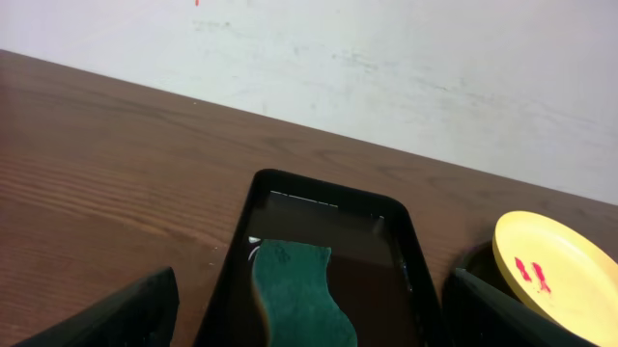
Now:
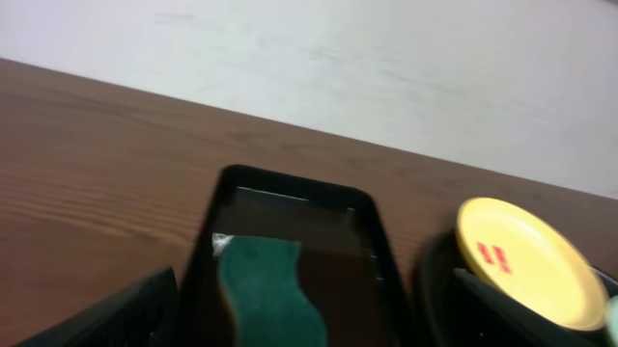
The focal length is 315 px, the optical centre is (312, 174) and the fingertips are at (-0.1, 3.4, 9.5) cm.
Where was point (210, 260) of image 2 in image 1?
[244, 262]
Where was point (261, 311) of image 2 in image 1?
[293, 315]
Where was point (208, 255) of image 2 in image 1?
[242, 258]
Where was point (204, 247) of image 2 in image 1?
[237, 249]
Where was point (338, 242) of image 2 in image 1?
[368, 250]
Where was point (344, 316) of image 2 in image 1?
[374, 326]
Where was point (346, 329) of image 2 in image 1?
[376, 339]
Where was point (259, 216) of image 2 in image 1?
[290, 221]
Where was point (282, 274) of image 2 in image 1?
[314, 279]
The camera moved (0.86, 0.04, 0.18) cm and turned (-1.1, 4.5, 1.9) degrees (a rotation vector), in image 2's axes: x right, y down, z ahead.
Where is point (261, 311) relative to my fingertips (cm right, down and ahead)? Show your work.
Match in image 1: (293, 315)
Lens distortion: small
Without the rotation = (293, 315) rotated by (1.1, -4.5, -1.9) degrees = (273, 310)
Disparity in x = 273 - 261 = 12 px
Pixels from centre = 273 - 312 = -39 px
Depth = (focal length * move right - pixels from centre * move ahead) / disparity = (315 * 0.86 - (-39) * 0.18) / 12 = (270.9 - (-7.02)) / 12 = 277.92 / 12 = 23.2 cm
Right of the camera = (x - centre x) * depth / focal length = (261 - 312) * 23.2 / 315 = -3.8 cm
Down from the camera = (y - centre y) * depth / focal length = (311 - 174) * 23.2 / 315 = 10.1 cm
Offset = (right, down, depth) - fingertips = (-3.8, 10.1, 23.2) - (-0.1, 3.4, 9.5) = (-3.7, 6.7, 13.7) cm
Between the fingers? no
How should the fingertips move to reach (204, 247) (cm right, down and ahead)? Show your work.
Match in image 1: (237, 249)
Lens distortion: small
Without the rotation = (237, 249) rotated by (1.1, -4.5, -1.9) degrees = (213, 247)
Disparity in x = 213 - 204 = 9 px, too small to triangulate
Depth by eye ≈ 29.2 cm
Right of the camera = (x - centre x) * depth / focal length = (204 - 312) * 29.2 / 315 = -10.0 cm
Down from the camera = (y - centre y) * depth / focal length = (247 - 174) * 29.2 / 315 = 6.8 cm
Offset = (right, down, depth) - fingertips = (-10.0, 6.8, 29.2) - (-0.1, 3.4, 9.5) = (-9.9, 3.4, 19.7) cm
Between the fingers? no
